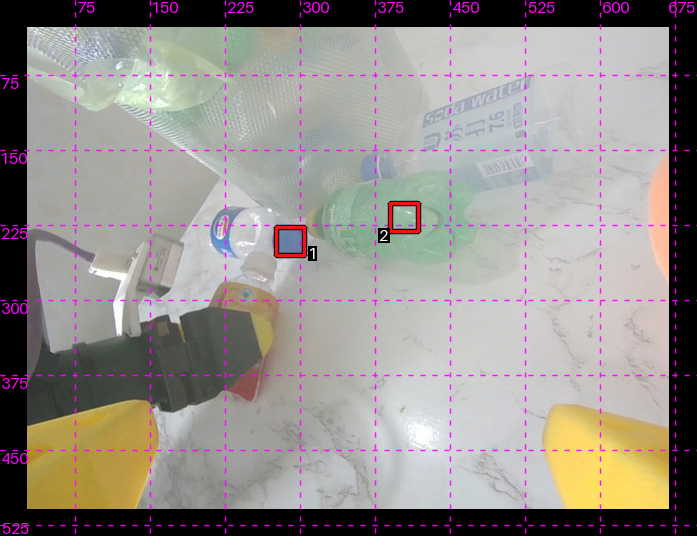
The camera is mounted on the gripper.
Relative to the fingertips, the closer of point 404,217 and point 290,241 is point 404,217.
